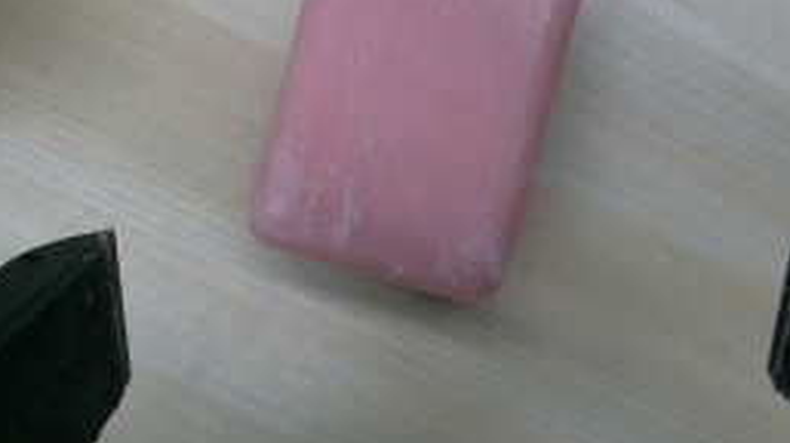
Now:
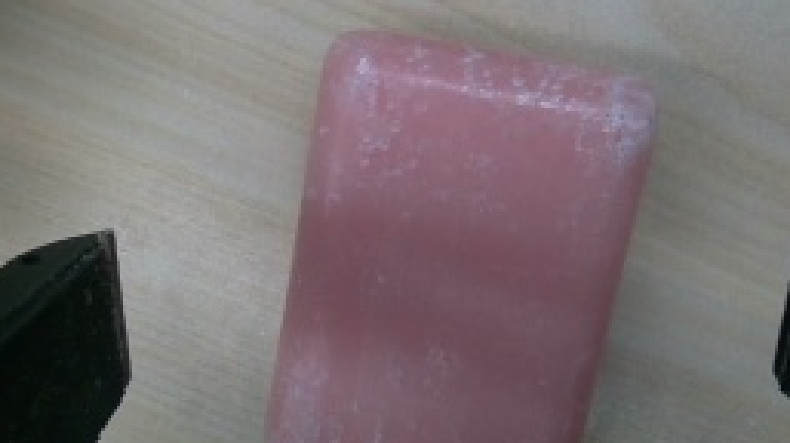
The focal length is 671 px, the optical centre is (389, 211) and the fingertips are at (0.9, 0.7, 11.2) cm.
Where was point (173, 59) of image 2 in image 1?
out of view
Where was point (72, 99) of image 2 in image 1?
out of view
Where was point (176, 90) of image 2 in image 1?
out of view
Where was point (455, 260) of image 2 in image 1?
[426, 48]
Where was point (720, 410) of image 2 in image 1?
[633, 246]
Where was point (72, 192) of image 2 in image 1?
[90, 25]
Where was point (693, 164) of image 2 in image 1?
[620, 35]
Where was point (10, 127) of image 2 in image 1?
out of view
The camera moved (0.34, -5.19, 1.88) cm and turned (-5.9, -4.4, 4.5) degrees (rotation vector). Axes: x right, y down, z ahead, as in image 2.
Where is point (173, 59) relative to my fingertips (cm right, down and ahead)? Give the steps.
Same point in image 1: out of view, so can't triangulate
Depth ≈ 13.5 cm
Right of the camera = (x - centre x) × depth / focal length = (173 - 389) × 13.5 / 671 = -4.3 cm
Down from the camera = (y - centre y) × depth / focal length = (59 - 211) × 13.5 / 671 = -3.1 cm
From the fingertips = (right, down, depth) - fingertips = (-4.3, -3.1, 13.5) - (0.9, 0.7, 11.2) = (-5.2, -3.8, 2.3) cm
If I closed now, would that point be between the fingertips? no
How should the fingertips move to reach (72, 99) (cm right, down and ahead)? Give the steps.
Same point in image 1: out of view, so can't triangulate
Depth ≈ 13.8 cm
Right of the camera = (x - centre x) × depth / focal length = (72 - 389) × 13.8 / 671 = -6.5 cm
Down from the camera = (y - centre y) × depth / focal length = (99 - 211) × 13.8 / 671 = -2.3 cm
From the fingertips = (right, down, depth) - fingertips = (-6.5, -2.3, 13.8) - (0.9, 0.7, 11.2) = (-7.4, -3.0, 2.6) cm
If I closed now, would that point be between the fingertips? no
